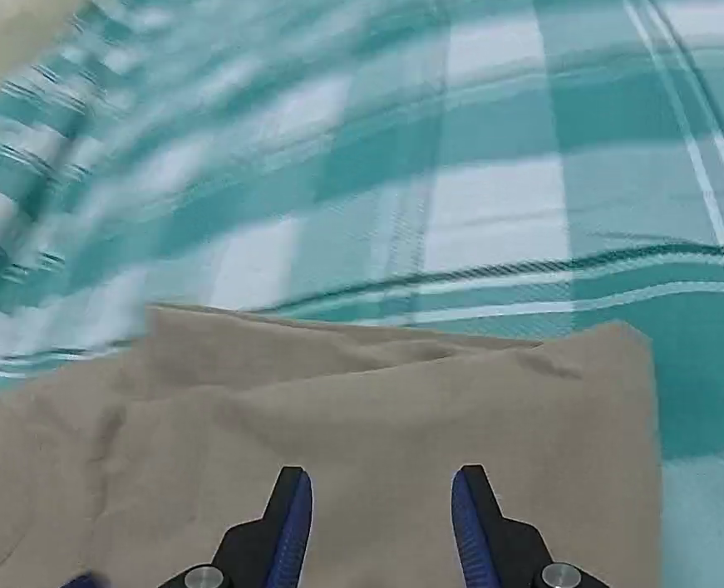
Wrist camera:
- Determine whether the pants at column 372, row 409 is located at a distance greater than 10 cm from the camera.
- Yes
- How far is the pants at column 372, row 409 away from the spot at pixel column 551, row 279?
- 9.8 cm
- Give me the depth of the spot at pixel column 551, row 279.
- 21.8 cm
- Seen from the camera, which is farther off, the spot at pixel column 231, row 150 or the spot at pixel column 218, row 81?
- The spot at pixel column 218, row 81
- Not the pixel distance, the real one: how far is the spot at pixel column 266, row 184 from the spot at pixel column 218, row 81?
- 30.4 cm
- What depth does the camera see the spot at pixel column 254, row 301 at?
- 31.5 cm
